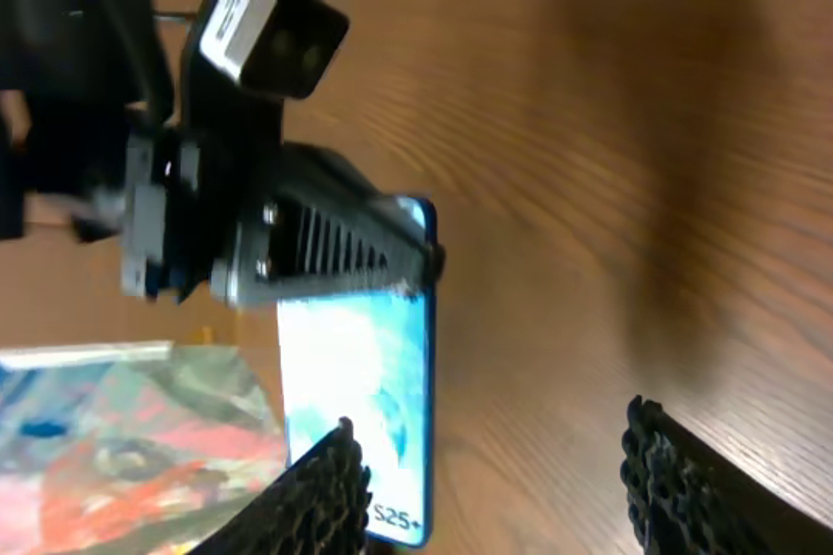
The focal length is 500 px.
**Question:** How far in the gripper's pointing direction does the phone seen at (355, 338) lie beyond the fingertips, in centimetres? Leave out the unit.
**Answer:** 11

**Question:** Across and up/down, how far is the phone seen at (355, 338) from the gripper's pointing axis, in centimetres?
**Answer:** left by 5 and down by 4

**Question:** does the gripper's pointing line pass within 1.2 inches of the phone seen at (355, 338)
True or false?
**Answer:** False

